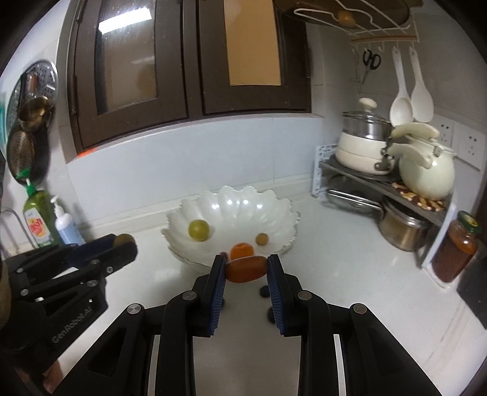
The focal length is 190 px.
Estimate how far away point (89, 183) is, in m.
0.374
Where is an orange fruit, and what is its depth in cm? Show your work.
Pixel: (244, 249)
Opposite edges: (230, 252), (252, 247)
Apparent size = sqrt((252 - 230)^2 + (252 - 247)^2) = 23 px
Real size: about 4.2 cm
Distance from the camera = focal length * real size / apparent size = 190 * 4.2 / 23 = 34.7 cm
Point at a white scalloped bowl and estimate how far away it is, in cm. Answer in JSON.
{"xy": [236, 216], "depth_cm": 49.0}
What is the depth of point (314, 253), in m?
0.371
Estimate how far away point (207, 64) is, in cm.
39.2
